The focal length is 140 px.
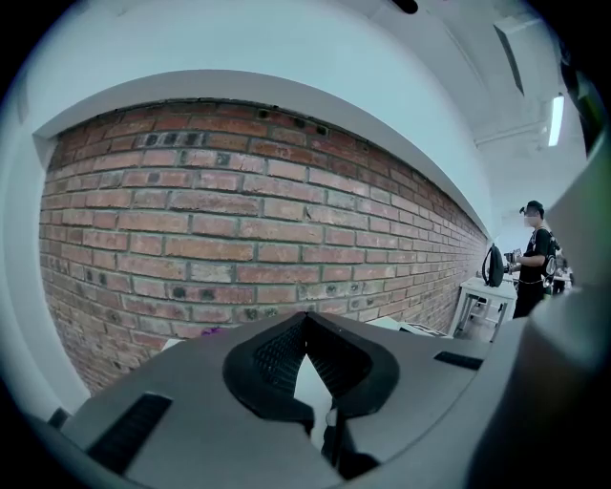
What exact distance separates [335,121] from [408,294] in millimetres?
797

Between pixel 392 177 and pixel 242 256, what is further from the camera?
pixel 392 177

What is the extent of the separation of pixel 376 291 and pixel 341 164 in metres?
0.487

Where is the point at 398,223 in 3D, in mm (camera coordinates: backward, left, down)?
(-546, -396, -84)

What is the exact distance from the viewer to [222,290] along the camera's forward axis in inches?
13.15

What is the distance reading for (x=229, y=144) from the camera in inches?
12.41

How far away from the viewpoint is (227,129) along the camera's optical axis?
30.7 centimetres

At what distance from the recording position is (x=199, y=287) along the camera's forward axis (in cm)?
31.2

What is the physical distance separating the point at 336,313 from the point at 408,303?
1.505 feet

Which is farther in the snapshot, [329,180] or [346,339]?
[329,180]

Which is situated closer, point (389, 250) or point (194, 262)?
point (194, 262)

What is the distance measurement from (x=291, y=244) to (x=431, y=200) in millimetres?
847

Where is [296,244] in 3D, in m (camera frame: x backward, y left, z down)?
(-0.395, 0.023, 0.001)

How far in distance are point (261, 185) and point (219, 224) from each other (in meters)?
0.146

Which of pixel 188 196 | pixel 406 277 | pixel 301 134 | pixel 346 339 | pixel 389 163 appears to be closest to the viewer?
pixel 346 339

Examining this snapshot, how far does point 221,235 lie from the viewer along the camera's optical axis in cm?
32.8

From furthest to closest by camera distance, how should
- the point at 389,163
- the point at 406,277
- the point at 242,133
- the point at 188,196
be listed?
the point at 406,277
the point at 389,163
the point at 242,133
the point at 188,196

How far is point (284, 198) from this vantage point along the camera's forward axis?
37.7 centimetres

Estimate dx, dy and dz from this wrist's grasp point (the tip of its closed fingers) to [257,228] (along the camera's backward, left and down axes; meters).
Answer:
(-0.247, 0.130, -0.092)

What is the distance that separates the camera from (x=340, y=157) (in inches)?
16.93

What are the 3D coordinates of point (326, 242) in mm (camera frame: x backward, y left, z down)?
(-428, -66, -5)

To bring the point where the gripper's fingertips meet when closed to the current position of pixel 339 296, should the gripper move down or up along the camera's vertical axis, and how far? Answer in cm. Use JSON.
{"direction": "down", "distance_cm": 12.3}

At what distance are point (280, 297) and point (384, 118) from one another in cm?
60.6

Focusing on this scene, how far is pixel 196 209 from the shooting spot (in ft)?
0.990

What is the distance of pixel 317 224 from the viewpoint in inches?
16.30

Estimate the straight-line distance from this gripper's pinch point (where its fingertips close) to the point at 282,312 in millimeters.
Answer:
327

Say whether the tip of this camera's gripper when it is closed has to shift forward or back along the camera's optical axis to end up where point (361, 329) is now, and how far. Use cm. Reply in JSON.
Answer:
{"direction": "back", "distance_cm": 3.5}
